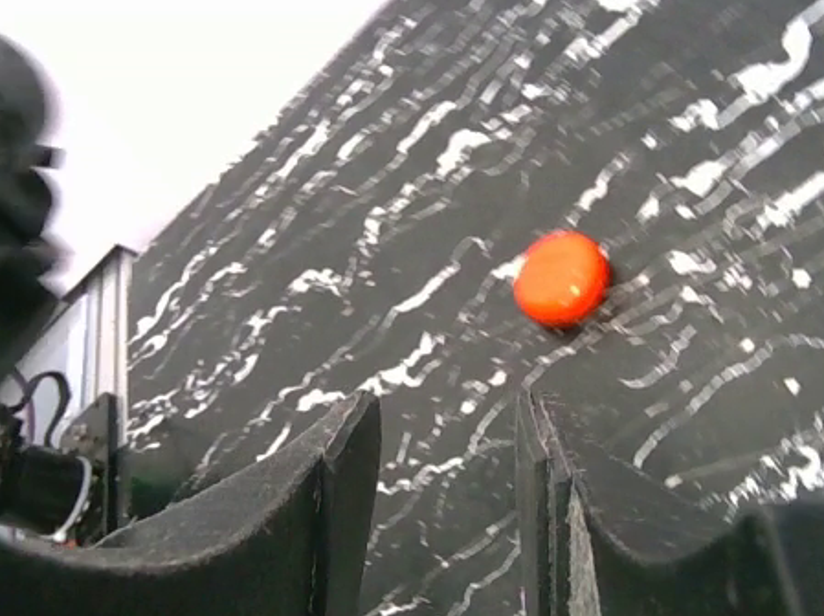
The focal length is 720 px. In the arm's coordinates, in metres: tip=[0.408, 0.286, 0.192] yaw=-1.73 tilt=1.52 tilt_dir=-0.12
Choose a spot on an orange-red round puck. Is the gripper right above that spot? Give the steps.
Orange-red round puck: pixel (560, 286)
Where the gripper would land: (720, 592)
Error right in the picture ≈ -0.040 m
Error up in the picture ≈ 0.144 m
Picture right, in the arm's axes = (cos(yaw), sin(yaw)) = (cos(-1.73), sin(-1.73)) = (-0.159, -0.987)
Picture up, in the arm's axes = (-sin(yaw), cos(yaw)) = (0.987, -0.159)
Move = error right × picture right + error up × picture up = -0.040 × (-0.159, -0.987) + 0.144 × (0.987, -0.159) = (0.148, 0.017) m
Target = tip + move = (0.408, 0.286) + (0.148, 0.017) = (0.556, 0.303) m
Length of the move = √(0.148² + 0.017²) = 0.149 m
Lined up (within 0.02 m)? 0.149 ≥ 0.02, so no
